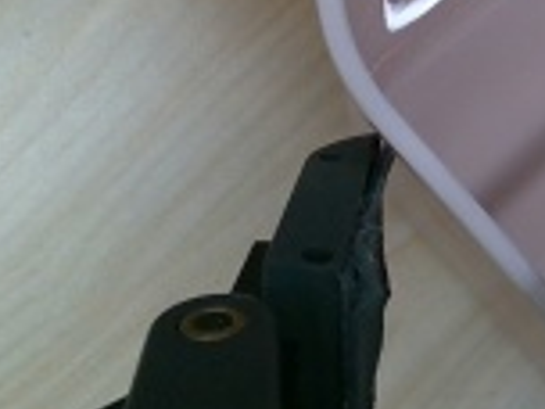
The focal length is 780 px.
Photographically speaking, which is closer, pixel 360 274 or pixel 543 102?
pixel 360 274

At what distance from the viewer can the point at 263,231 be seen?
21.2 cm

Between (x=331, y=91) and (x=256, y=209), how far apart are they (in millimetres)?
38

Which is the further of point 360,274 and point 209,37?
point 209,37

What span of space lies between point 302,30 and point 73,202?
0.248 ft

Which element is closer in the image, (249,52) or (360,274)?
(360,274)

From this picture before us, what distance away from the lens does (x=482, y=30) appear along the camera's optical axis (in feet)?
0.675

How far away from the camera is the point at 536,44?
0.204 meters

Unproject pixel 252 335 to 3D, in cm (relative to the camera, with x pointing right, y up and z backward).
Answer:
(-0.1, -1.2, -7.2)

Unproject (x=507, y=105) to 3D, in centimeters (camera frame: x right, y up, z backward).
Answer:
(6.4, 2.7, -20.4)

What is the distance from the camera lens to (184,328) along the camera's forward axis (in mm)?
75

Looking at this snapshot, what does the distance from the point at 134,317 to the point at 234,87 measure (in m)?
0.066

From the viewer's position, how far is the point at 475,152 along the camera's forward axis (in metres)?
0.205

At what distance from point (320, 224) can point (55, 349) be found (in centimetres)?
14.9

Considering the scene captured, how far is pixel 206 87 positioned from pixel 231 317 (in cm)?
14.6

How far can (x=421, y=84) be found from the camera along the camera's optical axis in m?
0.208

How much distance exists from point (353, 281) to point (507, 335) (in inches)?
5.42

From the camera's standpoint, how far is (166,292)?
0.215 m

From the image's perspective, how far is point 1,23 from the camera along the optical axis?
0.222 meters

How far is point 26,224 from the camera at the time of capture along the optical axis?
219mm

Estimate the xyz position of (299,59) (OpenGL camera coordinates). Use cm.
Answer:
(0.8, 4.0, -21.3)
